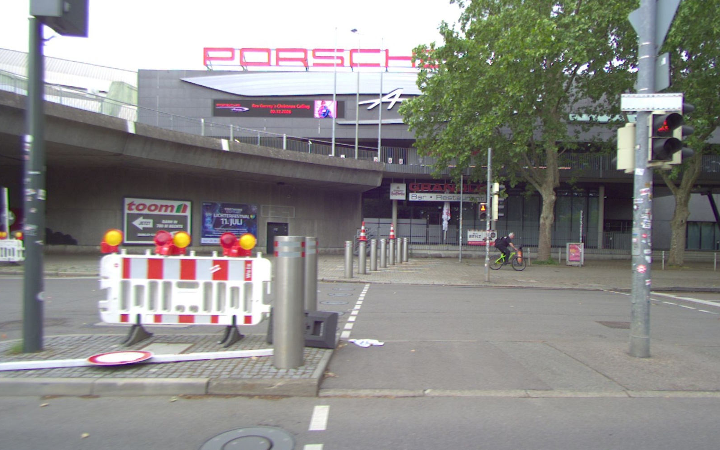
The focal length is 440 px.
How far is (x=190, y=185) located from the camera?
93.4 ft

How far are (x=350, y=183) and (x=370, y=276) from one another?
55.1 feet

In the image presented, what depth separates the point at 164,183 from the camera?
91.0 ft

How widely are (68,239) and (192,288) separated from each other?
19901 millimetres

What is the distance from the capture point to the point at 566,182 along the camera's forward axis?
108ft

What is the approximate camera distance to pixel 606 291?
1239cm

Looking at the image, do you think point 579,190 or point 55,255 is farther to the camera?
point 579,190

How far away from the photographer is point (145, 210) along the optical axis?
2698 cm

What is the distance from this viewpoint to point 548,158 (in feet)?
77.6

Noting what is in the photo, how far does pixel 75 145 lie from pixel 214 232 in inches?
365

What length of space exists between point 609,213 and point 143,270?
44.6m

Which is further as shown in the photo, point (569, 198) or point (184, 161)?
point (569, 198)

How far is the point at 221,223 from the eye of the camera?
2926 centimetres

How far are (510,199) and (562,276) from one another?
18.3 m

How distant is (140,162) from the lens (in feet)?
85.6

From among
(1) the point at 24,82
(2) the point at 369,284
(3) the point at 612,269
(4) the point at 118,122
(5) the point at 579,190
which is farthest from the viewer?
(5) the point at 579,190

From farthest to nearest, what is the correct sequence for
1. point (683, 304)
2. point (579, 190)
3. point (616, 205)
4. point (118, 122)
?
point (616, 205) → point (579, 190) → point (118, 122) → point (683, 304)

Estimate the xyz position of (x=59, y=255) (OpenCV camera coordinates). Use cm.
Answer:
(-1413, 139, 2144)

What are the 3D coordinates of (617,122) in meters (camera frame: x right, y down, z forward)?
(3.42, -1.30, 5.77)

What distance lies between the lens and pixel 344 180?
30.0 m

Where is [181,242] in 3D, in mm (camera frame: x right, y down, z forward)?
(-11091, 1046, 28119)

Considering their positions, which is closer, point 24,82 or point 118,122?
point 24,82

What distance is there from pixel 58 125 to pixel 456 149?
64.2ft
